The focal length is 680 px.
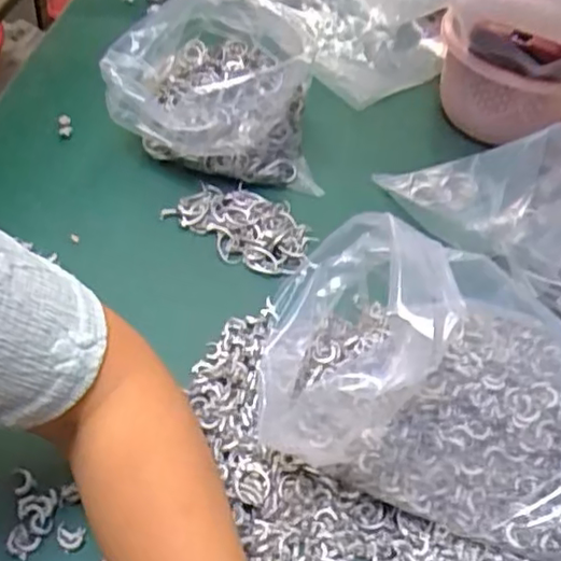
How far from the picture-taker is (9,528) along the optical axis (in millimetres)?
362

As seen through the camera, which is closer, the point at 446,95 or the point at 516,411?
the point at 516,411

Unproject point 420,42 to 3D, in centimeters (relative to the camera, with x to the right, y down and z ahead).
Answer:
(13.8, -23.7, 70.6)

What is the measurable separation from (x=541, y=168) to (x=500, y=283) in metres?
0.102

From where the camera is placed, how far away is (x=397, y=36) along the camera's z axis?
0.713 m

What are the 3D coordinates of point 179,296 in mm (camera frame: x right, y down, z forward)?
(-81, 13, 541)

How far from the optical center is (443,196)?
589 mm

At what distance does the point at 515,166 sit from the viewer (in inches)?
22.32

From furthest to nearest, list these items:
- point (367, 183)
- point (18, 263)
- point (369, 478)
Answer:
1. point (367, 183)
2. point (369, 478)
3. point (18, 263)

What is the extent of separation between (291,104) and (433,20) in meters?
0.213

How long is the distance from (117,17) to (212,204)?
29.2cm

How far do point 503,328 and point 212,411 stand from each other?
188 mm

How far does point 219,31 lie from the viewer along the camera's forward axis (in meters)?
0.587

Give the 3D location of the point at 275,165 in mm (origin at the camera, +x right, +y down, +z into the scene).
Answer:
(-5, -95, 571)

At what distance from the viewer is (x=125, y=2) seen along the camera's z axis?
0.746 m

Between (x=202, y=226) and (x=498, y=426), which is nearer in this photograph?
(x=498, y=426)

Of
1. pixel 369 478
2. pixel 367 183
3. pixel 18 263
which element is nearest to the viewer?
pixel 18 263

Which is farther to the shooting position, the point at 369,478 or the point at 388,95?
the point at 388,95

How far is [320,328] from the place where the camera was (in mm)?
476

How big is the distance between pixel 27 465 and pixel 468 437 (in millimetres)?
255

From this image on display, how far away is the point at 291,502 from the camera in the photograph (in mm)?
390

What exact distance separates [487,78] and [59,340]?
0.437 meters

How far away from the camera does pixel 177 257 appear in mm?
540
